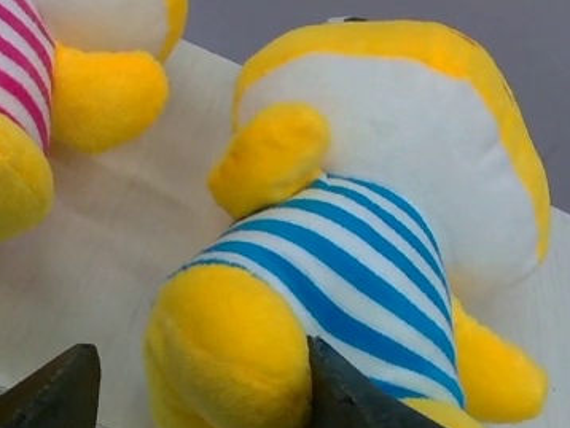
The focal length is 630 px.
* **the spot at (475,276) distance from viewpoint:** 213 mm
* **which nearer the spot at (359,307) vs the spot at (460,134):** the spot at (359,307)
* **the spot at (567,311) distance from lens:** 288 mm
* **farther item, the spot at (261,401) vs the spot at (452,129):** the spot at (452,129)
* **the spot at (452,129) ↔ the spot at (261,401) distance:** 108 mm
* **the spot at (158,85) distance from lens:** 199 mm
